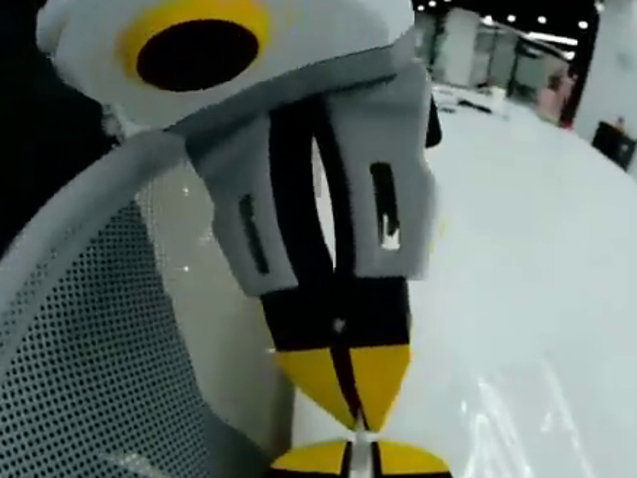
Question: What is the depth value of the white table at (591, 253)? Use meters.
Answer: 0.315 m

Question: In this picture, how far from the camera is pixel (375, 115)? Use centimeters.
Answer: 8.3 cm

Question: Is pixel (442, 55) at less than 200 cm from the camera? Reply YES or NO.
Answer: NO

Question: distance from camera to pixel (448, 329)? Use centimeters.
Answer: 22.2 cm

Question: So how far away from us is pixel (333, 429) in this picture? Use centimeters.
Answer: 16.2 cm

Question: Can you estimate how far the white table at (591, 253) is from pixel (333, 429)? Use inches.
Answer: 16.8 in

